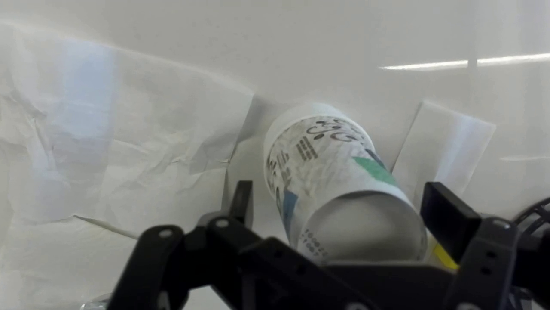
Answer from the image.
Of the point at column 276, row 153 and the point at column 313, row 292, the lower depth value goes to the point at column 313, row 292.
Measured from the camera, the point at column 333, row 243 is 0.146 m away.
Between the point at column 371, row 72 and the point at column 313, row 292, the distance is 0.247 m.
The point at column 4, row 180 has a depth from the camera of 0.300 m.
